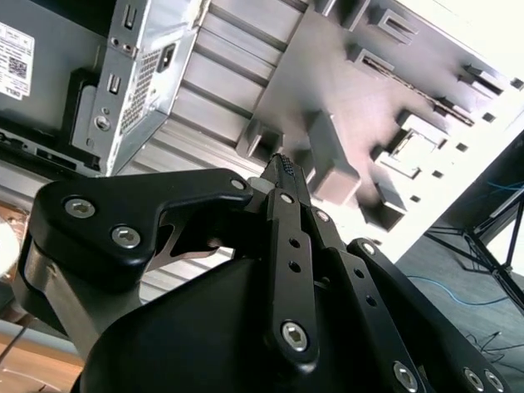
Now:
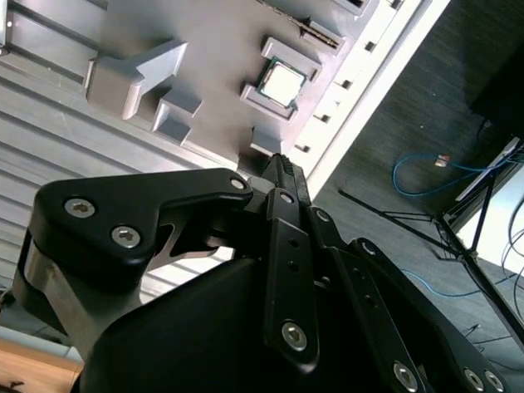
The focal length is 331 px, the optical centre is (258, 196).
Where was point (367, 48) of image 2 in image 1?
[486, 118]
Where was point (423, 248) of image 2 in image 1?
[450, 259]
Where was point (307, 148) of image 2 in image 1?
[417, 198]
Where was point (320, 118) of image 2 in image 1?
[434, 174]
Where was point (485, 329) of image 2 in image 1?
[505, 336]
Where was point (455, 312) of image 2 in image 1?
[477, 320]
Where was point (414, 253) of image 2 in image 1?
[440, 264]
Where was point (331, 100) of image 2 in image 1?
[449, 161]
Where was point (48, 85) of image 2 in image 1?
[197, 145]
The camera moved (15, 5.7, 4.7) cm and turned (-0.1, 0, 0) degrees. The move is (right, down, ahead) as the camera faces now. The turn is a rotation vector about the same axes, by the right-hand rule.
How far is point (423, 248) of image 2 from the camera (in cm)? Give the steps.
Match in image 1: (450, 259)
Lens distortion: small
Corrected for the turn = (450, 259) rotated by (0.1, 0, 0) degrees = (450, 258)
Parallax in x = 450 - 423 = 27 px
Pixels from centre = 450 - 258 = 192 px
Depth = (focal length * move right - pixels from centre * move ahead) / parallax = (331 * 15 - 192 * 4.7) / 27 = (4965 - 902.4) / 27 = 4062.6 / 27 = 150.5 cm
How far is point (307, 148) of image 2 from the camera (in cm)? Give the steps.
Match in image 1: (417, 198)
Lens distortion: small
Corrected for the turn = (417, 198) rotated by (0.1, 0, 0) degrees = (417, 197)
Parallax in x = 417 - 307 = 110 px
Pixels from centre = 417 - 258 = 159 px
Depth = (focal length * move right - pixels from centre * move ahead) / parallax = (331 * 15 - 159 * 4.7) / 110 = (4965 - 747.3) / 110 = 4217.7 / 110 = 38.3 cm
